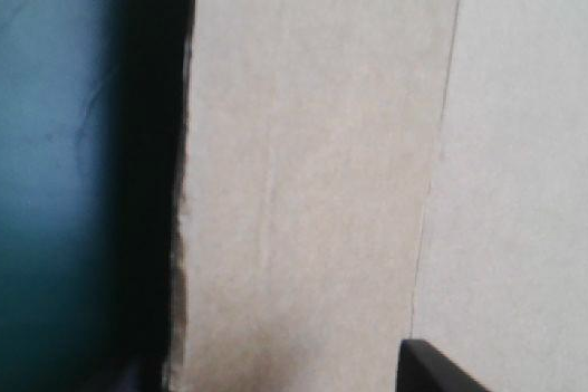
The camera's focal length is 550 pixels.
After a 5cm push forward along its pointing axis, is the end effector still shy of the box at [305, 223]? no
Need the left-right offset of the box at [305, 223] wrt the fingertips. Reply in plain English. That's 0.8cm right.
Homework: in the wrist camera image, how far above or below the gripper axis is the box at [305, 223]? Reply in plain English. Move 2.9cm up.
